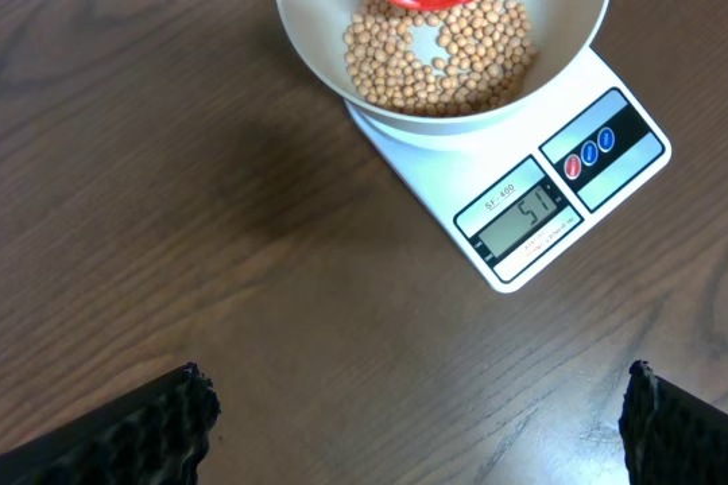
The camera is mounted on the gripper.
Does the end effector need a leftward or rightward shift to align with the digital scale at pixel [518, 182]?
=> right
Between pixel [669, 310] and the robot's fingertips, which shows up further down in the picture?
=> the robot's fingertips
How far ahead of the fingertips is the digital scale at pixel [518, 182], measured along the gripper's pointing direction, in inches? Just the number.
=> 8.0
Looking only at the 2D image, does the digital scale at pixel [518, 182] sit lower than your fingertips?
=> no
